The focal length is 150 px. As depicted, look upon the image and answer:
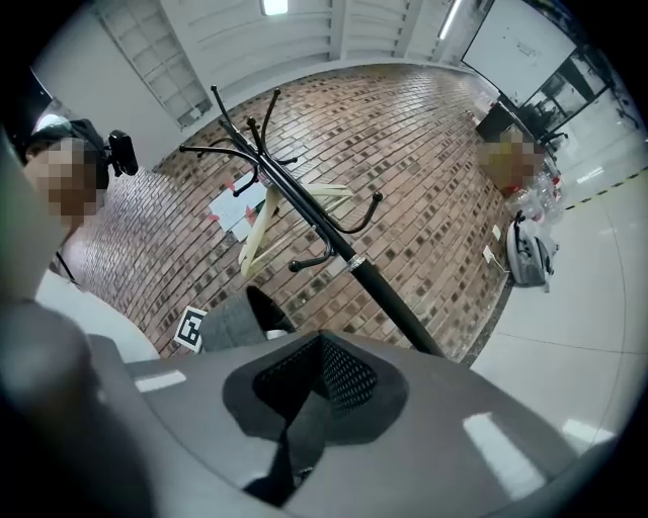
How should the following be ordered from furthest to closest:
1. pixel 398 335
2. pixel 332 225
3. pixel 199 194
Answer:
pixel 199 194
pixel 398 335
pixel 332 225

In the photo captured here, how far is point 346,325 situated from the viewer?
0.608 m

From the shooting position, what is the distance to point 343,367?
77mm

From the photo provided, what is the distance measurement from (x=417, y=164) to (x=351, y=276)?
77.4 cm

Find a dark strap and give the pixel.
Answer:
(289, 450)

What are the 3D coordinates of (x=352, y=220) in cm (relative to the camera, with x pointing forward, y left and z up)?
(67.5, -13.0, 16.8)

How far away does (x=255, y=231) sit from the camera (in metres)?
0.375

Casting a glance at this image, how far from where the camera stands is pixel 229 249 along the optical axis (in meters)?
0.642

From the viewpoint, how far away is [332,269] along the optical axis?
0.640m

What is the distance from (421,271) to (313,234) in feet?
1.754

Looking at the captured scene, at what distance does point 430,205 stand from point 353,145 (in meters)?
0.542

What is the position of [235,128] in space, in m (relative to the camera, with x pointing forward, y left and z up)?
(0.383, 0.300, 0.434)

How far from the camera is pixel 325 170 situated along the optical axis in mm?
712

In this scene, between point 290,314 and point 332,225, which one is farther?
point 290,314

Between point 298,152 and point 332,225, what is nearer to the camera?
point 332,225

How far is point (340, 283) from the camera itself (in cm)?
63.2

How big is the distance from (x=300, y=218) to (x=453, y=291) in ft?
2.782

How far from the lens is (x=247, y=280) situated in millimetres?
624
